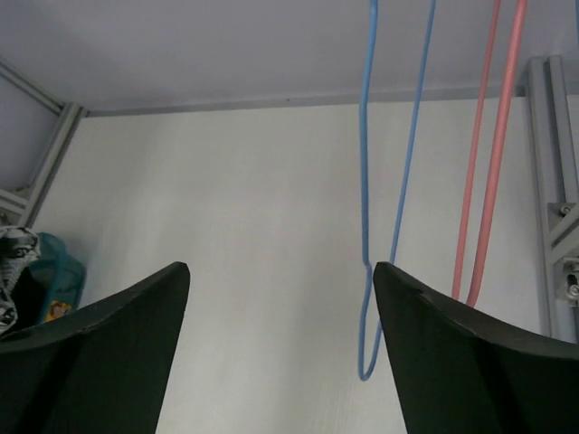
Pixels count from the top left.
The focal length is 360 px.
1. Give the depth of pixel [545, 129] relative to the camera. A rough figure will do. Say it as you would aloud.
Forty-eight centimetres
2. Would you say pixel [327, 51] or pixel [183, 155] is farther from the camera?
Pixel [183, 155]
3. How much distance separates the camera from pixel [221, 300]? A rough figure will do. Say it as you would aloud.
Fifty-eight centimetres
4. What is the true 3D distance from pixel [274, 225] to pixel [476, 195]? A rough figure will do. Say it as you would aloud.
Thirty-one centimetres
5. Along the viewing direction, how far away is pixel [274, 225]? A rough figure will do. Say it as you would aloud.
Sixty centimetres
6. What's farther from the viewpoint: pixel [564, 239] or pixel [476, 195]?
Pixel [476, 195]
